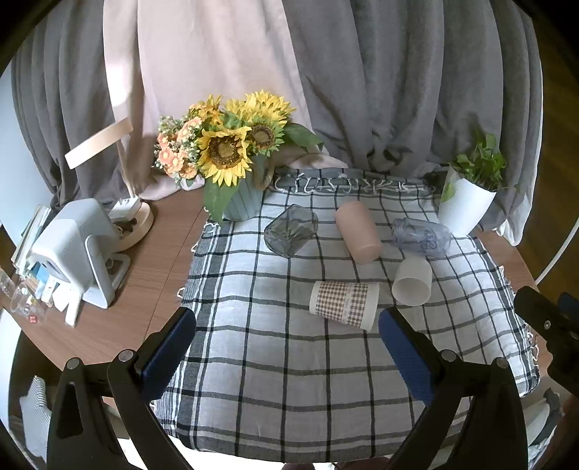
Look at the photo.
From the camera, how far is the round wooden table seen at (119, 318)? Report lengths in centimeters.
32.4 cm.
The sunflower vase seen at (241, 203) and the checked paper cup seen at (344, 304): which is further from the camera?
The sunflower vase is farther.
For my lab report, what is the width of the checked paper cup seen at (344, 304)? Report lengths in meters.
Close to 0.058 m.
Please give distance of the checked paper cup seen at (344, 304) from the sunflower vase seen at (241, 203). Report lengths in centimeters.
Straight line: 29.6 cm.
